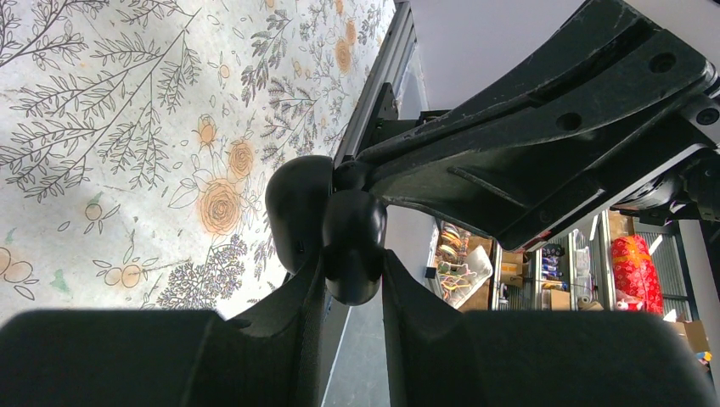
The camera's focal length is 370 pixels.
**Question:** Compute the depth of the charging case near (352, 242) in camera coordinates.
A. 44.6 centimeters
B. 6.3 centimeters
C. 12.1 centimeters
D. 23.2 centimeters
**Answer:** C

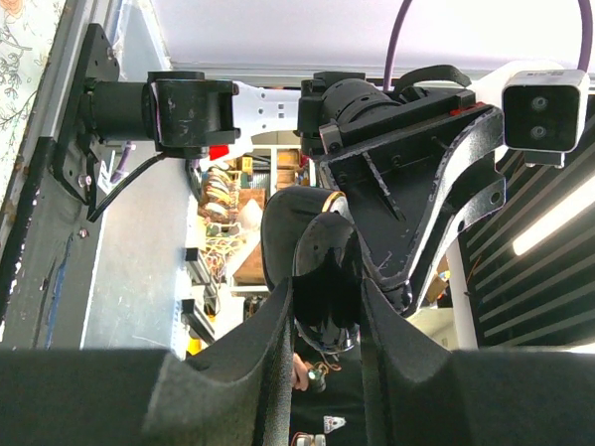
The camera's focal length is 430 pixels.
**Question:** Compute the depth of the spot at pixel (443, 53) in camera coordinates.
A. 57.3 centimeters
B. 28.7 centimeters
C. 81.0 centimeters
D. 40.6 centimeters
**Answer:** C

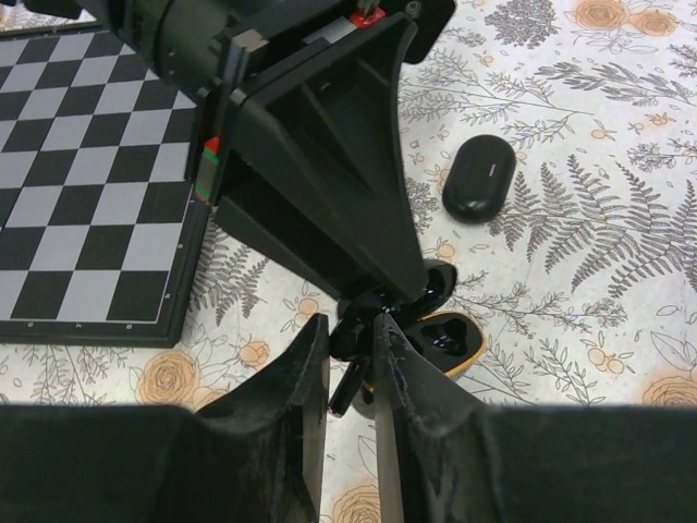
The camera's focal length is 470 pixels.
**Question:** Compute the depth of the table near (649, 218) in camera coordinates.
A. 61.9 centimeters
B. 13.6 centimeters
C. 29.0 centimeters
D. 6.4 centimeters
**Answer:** C

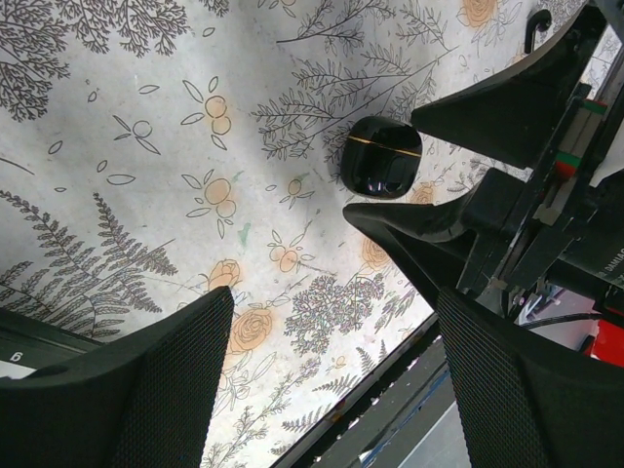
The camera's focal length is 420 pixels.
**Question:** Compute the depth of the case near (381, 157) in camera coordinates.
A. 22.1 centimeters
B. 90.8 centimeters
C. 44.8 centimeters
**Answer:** A

